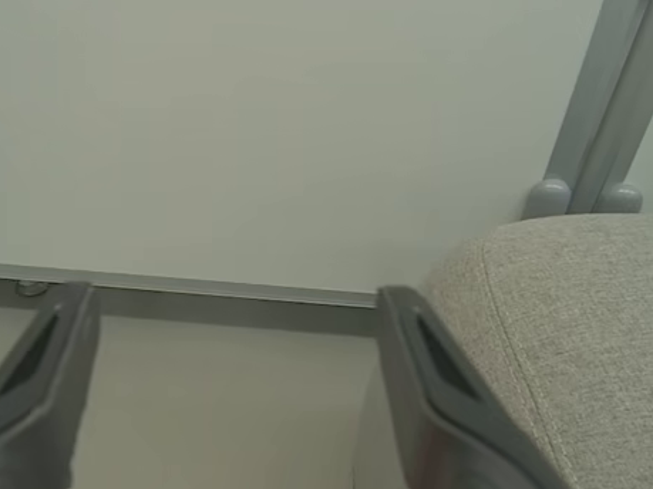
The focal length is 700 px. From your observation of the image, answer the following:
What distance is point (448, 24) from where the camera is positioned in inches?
25.01

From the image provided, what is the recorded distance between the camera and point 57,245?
73.0 centimetres

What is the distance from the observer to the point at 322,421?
72.1 centimetres

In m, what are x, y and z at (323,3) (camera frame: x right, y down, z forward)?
(-0.003, -0.211, 0.615)

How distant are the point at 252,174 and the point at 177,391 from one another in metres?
0.24

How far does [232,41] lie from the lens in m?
0.62

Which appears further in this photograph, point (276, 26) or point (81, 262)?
point (81, 262)

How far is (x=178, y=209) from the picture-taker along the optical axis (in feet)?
2.35

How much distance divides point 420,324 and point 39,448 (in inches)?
2.11

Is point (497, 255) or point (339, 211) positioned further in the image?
point (339, 211)

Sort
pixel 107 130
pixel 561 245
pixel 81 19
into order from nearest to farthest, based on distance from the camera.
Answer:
pixel 561 245 < pixel 81 19 < pixel 107 130

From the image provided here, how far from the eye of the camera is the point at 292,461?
0.67m

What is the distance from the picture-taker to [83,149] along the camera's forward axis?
67.1 cm

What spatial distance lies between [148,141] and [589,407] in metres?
0.49

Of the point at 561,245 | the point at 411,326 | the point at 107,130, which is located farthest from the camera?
the point at 107,130

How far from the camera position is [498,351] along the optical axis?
362 millimetres

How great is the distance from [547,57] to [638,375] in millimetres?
409

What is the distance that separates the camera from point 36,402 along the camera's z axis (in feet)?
0.26

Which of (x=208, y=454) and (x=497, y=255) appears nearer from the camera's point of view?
(x=497, y=255)

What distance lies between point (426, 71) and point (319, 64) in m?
0.10

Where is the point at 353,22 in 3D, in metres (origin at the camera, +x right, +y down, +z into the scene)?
(0.023, -0.196, 0.626)

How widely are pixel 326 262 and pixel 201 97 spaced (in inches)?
9.00

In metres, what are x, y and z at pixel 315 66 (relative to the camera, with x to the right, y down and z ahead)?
(-0.011, -0.163, 0.644)
